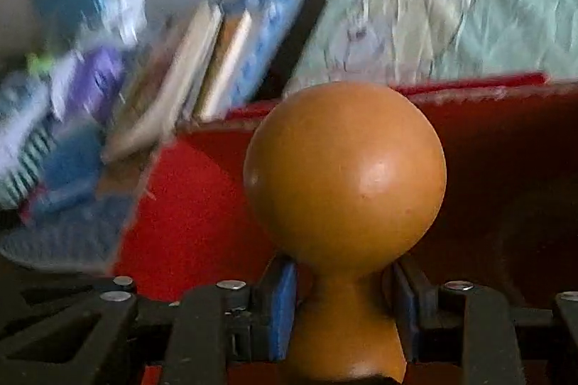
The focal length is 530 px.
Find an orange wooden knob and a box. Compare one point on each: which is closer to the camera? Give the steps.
Orange wooden knob: pixel (345, 166), depth ≈ 11.2 cm
Box: pixel (558, 175), depth ≈ 24.5 cm
Comparison: 11.2 < 24.5
Closer to the camera: orange wooden knob
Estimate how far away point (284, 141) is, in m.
0.12
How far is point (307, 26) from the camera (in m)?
0.71
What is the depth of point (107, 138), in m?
0.63
